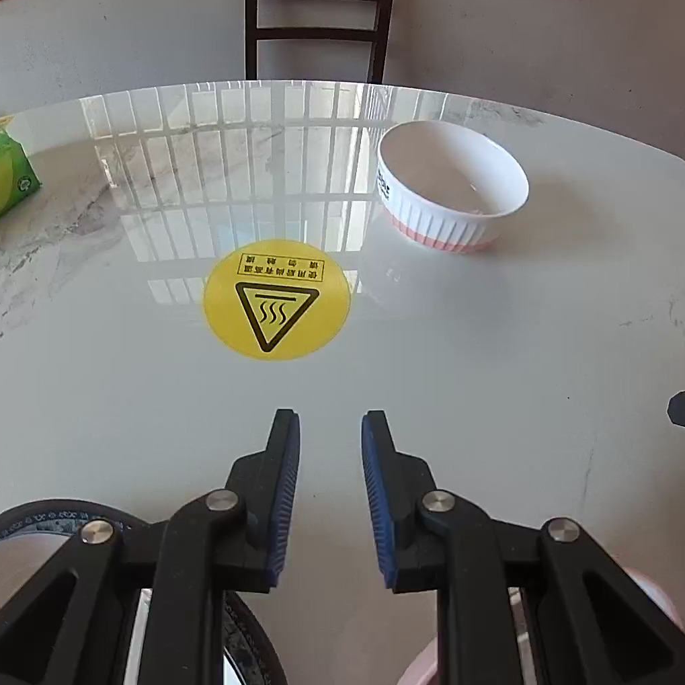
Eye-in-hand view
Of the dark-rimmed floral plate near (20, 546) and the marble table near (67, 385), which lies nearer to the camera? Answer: the dark-rimmed floral plate
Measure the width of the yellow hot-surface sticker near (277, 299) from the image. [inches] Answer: 3.9 inches
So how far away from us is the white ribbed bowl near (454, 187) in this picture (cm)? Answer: 32.4 centimeters
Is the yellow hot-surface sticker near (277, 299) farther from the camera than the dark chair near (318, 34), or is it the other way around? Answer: the dark chair
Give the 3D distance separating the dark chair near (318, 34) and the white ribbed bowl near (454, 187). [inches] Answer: 29.9 inches
